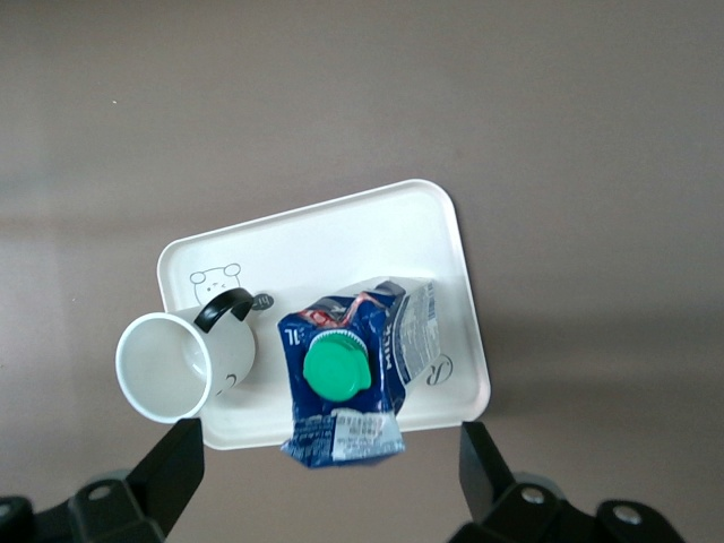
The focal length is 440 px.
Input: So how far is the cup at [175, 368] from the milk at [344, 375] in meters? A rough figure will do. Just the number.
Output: 0.28
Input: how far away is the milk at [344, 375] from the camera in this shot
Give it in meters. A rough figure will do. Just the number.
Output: 0.21
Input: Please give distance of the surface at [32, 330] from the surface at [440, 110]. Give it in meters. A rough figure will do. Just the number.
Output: 0.52
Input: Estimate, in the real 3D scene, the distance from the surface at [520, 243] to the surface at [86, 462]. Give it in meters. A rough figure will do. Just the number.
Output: 0.54
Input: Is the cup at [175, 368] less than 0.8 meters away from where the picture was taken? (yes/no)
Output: Yes
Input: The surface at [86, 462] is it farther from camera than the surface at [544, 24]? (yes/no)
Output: Yes
